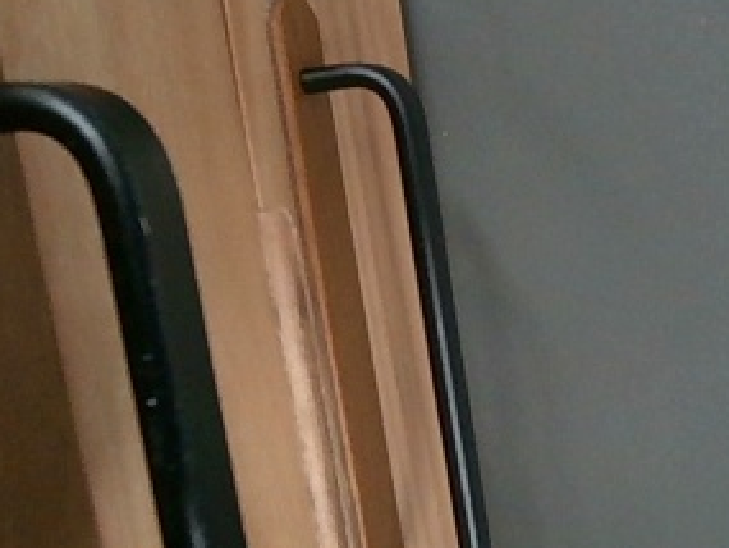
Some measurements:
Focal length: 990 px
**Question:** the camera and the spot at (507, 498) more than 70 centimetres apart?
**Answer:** No.

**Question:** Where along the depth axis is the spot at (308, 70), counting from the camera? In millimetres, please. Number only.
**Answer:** 282

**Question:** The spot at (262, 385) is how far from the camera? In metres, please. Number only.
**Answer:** 0.257

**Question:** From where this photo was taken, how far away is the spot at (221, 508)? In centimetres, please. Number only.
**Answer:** 15.1

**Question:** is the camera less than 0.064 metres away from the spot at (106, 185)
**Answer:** No.

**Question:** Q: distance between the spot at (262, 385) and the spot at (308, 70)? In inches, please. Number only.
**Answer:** 3.5

